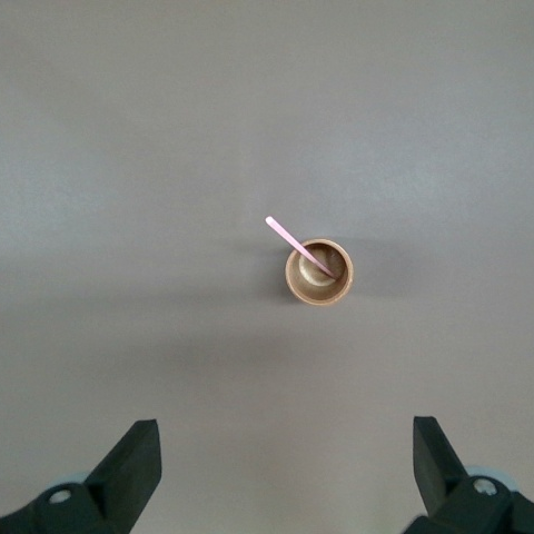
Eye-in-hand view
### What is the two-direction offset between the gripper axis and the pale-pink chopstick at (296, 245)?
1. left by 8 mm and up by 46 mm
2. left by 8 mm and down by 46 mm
1

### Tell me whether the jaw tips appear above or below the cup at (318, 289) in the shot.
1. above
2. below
2

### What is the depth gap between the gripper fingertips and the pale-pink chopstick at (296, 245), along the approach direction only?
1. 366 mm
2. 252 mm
1

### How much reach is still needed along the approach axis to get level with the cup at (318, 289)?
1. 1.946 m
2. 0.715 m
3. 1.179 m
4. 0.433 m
4

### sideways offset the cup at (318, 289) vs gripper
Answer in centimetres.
Right by 2.0 cm

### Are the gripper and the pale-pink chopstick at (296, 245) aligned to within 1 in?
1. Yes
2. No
2

